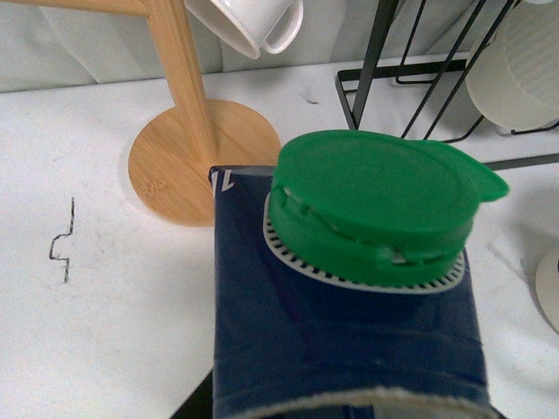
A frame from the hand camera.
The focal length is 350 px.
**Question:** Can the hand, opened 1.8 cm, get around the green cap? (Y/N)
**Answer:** N

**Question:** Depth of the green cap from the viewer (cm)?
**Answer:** approx. 6 cm

